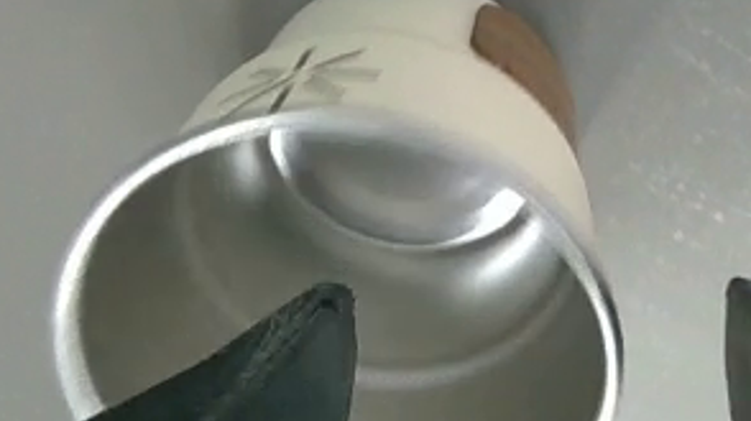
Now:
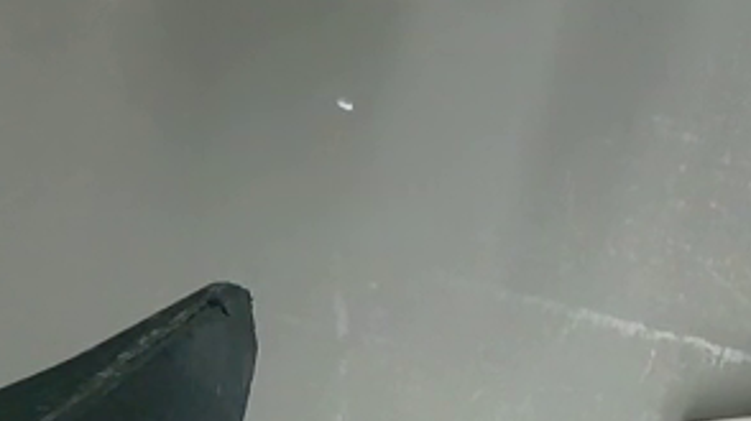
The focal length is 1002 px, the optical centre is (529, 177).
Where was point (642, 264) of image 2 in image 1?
out of view
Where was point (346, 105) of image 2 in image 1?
hidden
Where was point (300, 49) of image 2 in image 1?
hidden
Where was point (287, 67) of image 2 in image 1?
hidden
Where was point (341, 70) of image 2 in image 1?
hidden
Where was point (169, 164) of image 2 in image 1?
hidden
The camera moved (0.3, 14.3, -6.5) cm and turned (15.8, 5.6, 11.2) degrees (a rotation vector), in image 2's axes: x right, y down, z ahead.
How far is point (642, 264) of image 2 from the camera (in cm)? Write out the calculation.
Match in image 1: out of view, so can't triangulate
Depth by eye ≈ 30.3 cm
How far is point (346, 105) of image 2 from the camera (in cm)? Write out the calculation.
Match in image 1: hidden, so can't triangulate
Depth by eye ≈ 28.2 cm
